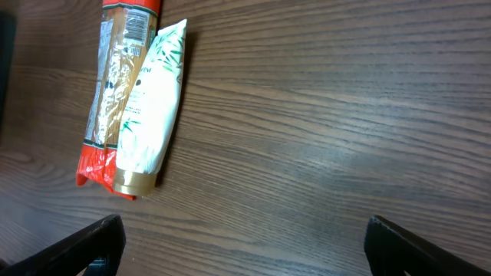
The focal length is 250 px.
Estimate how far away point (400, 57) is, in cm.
22.4
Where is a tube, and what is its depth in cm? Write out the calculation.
Position in the image: (150, 110)
Edges: (128, 100), (177, 112)
Span in the image = sqrt((177 - 128)**2 + (112 - 100)**2) = 50 px
Physical span ~ 5.8 cm
Depth = focal length * physical span / span in the image = 250 * 5.8 / 50 = 29.0 cm
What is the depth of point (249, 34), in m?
0.286
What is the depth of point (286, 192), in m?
0.255
